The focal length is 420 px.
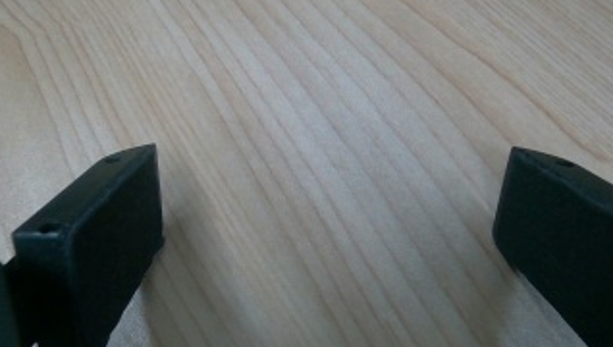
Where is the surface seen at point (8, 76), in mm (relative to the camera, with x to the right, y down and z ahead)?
(-88, -29, 118)

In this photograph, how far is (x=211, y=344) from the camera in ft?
0.298

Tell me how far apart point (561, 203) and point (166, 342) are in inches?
3.22

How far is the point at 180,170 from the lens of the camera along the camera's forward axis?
0.353 ft

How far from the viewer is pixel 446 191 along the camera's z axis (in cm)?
10.8

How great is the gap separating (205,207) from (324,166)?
3.2cm

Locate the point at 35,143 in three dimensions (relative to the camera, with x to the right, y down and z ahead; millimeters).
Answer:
(-73, -8, 109)

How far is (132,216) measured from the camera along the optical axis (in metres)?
0.075

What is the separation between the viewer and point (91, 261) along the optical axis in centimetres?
6.2

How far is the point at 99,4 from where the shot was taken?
0.131m

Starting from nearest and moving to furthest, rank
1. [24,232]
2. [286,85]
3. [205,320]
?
1. [24,232]
2. [205,320]
3. [286,85]

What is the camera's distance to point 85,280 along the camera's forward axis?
0.200 feet

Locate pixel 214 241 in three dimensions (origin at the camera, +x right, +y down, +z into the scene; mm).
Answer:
(-22, 16, 100)

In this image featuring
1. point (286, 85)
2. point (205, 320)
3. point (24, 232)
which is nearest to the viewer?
point (24, 232)

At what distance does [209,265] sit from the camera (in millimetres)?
98

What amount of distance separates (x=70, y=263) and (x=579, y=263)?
79 mm

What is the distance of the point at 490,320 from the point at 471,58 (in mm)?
74

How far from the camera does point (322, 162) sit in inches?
4.33

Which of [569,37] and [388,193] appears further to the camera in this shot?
[569,37]

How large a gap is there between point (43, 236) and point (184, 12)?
3.79 inches

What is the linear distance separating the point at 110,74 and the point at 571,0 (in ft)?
0.486

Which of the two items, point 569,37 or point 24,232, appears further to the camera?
point 569,37

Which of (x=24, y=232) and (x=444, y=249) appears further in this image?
(x=444, y=249)
